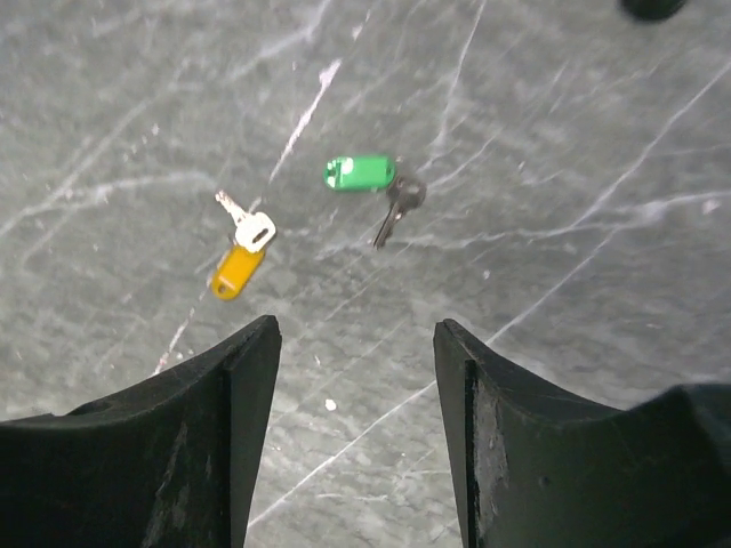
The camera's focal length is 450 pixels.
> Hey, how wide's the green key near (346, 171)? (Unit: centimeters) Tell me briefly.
Close to 2.3 cm.
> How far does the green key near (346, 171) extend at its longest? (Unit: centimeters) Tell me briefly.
Looks like 4.9 cm.
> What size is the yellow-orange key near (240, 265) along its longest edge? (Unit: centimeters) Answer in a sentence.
I make the yellow-orange key near (240, 265) about 3.8 cm.
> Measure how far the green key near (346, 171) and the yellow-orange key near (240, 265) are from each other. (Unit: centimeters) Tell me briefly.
Straight line: 9.7 cm.
